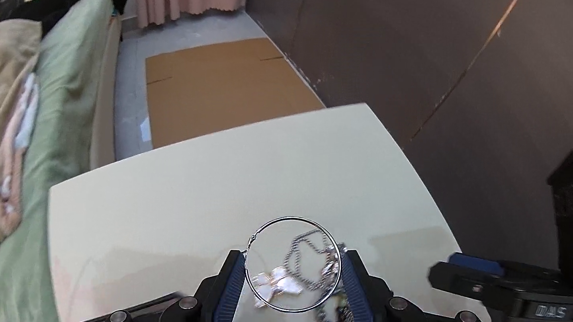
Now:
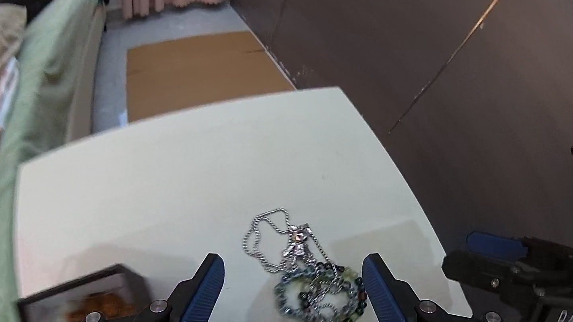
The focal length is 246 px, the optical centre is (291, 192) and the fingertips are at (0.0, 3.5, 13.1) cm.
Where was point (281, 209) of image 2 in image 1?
[319, 229]
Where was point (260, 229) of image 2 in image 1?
[300, 249]
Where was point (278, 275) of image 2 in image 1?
[317, 292]
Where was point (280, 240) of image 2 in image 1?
[318, 259]
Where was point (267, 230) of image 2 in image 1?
[306, 250]
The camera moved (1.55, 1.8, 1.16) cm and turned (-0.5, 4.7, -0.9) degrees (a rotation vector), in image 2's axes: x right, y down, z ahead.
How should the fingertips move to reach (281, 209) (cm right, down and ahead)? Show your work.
Same point in image 1: (319, 229)
Lens distortion: small
Corrected for the turn = (319, 229) rotated by (0.5, -4.7, 0.9) degrees = (298, 227)
Disparity in y = 227 - 209 = 18 px
Pixels from centre = 227 - 192 = 35 px
Depth = (focal length × move down - pixels from centre × move ahead) / disparity = (246 × 1.8 - 35 × 1.16) / 18 = (442.8 - 40.6) / 18 = 402.2 / 18 = 22.3 cm
Right of the camera = (x - centre x) × depth / focal length = (281 - 291) × 22.3 / 246 = -0.9 cm
Down from the camera = (y - centre y) × depth / focal length = (209 - 192) × 22.3 / 246 = 1.5 cm
From the fingertips = (right, down, depth) - fingertips = (-0.9, 1.5, 22.3) - (0.0, 3.5, 13.1) = (-0.9, -2.0, 9.2) cm
Between the fingers? no
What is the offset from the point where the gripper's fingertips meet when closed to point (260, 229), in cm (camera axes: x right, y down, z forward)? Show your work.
Same point in image 1: (300, 249)
Lens distortion: small
Corrected for the turn = (300, 249) rotated by (0.5, -4.7, 0.9) degrees = (279, 247)
Disparity in x = 279 - 260 = 19 px
Pixels from centre = 279 - 291 = -12 px
Depth = (focal length × move right - pixels from centre × move ahead) / disparity = (246 × 1.55 - (-12) × 1.16) / 19 = (381.3 - (-13.92)) / 19 = 395.22 / 19 = 20.8 cm
Right of the camera = (x - centre x) × depth / focal length = (260 - 291) × 20.8 / 246 = -2.6 cm
Down from the camera = (y - centre y) × depth / focal length = (229 - 192) × 20.8 / 246 = 3.1 cm
From the fingertips = (right, down, depth) - fingertips = (-2.6, 3.1, 20.8) - (0.0, 3.5, 13.1) = (-2.6, -0.4, 7.7) cm
Between the fingers? no
